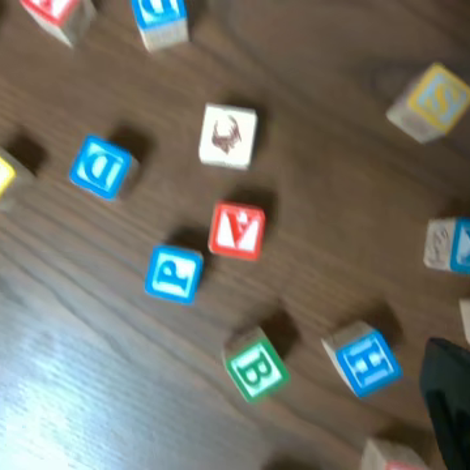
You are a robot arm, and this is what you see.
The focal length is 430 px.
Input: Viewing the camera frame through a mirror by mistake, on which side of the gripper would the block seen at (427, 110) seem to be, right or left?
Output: Left
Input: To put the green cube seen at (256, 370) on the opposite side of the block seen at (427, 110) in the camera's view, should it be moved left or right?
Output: Right
